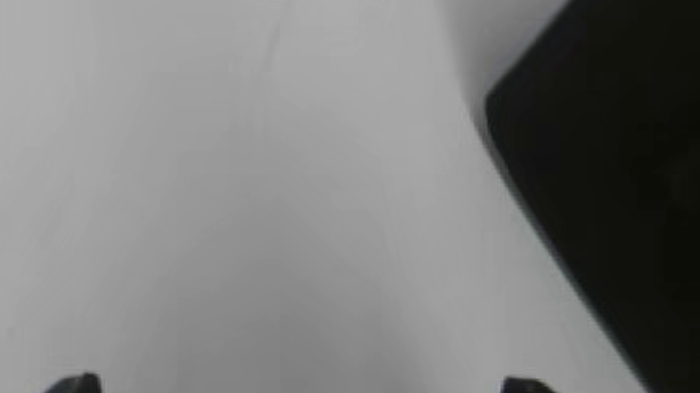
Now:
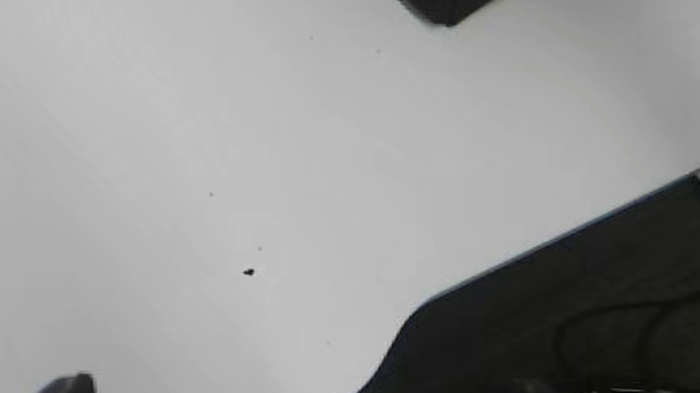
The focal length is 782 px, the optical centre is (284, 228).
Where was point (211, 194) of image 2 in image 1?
out of view
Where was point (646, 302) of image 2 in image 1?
out of view
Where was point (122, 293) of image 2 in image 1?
out of view
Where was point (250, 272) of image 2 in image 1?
out of view
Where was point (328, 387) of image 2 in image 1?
out of view
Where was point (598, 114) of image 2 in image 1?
out of view
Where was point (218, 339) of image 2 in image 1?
out of view
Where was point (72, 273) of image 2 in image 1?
out of view
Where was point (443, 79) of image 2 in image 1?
out of view
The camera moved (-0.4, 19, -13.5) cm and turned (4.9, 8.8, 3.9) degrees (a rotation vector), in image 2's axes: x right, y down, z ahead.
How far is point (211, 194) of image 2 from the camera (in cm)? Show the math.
Same point in image 1: out of view, so can't triangulate
Depth by eye ≈ 38.6 cm
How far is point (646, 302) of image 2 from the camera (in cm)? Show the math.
Same point in image 1: out of view, so can't triangulate
Depth by eye ≈ 114.8 cm
